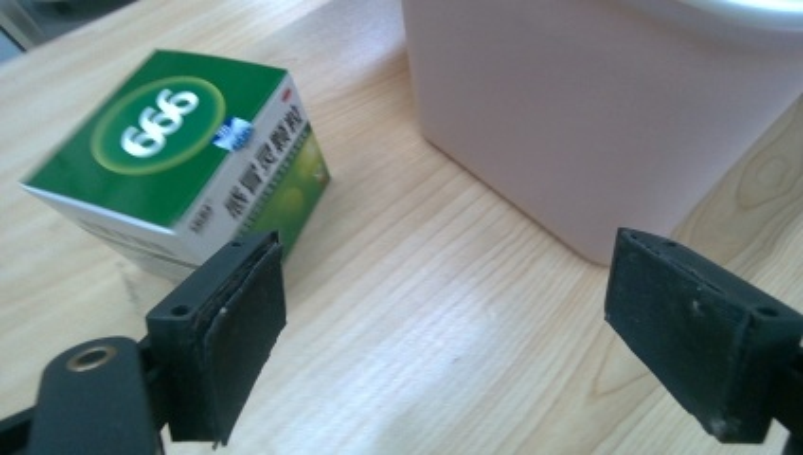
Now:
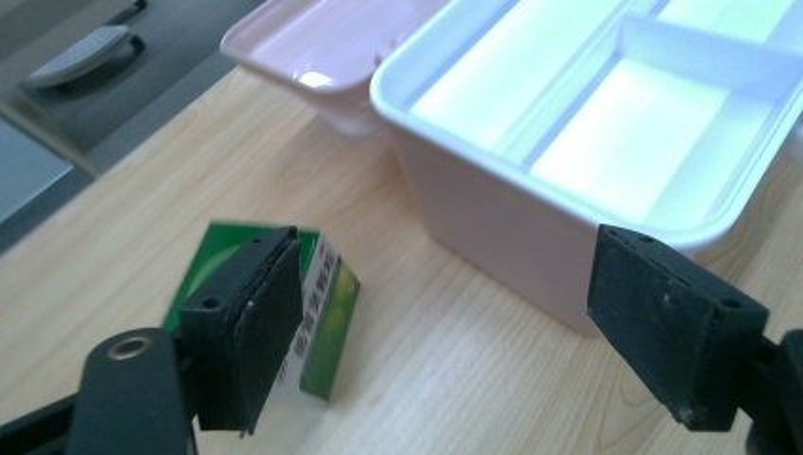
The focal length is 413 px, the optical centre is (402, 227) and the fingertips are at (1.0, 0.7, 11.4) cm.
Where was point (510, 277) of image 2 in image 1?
[512, 191]
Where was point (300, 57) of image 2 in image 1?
out of view
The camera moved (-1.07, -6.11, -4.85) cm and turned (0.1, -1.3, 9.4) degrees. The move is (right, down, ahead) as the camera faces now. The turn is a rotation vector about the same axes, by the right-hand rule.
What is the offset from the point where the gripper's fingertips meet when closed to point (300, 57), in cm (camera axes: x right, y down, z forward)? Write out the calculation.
Same point in image 1: out of view, so can't triangulate
Depth by eye ~ 29.5 cm
Right of the camera = (x - centre x) * depth / focal length = (300 - 402) * 29.5 / 413 = -7.3 cm
Down from the camera = (y - centre y) * depth / focal length = (57 - 227) * 29.5 / 413 = -12.1 cm
From the fingertips = (right, down, depth) - fingertips = (-7.3, -12.1, 29.5) - (1.0, 0.7, 11.4) = (-8.3, -12.8, 18.1) cm
Is that point where the fingertips would close? no
